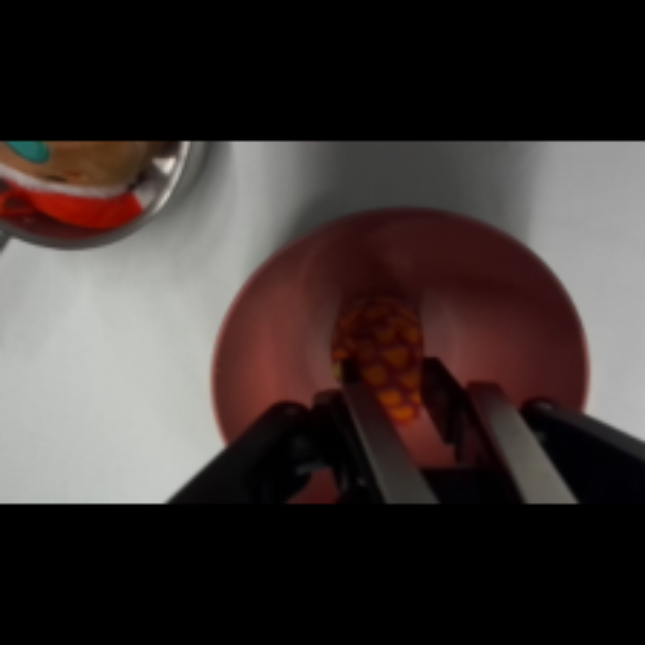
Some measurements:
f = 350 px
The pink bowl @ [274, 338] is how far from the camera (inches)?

~7.7 inches

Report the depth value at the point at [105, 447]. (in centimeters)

~25.4 centimeters

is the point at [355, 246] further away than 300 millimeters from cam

No

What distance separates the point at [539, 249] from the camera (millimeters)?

~198 millimeters

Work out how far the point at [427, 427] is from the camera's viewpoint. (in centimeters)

~22.7 centimeters

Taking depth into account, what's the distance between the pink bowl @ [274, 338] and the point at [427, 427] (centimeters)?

~11.7 centimeters

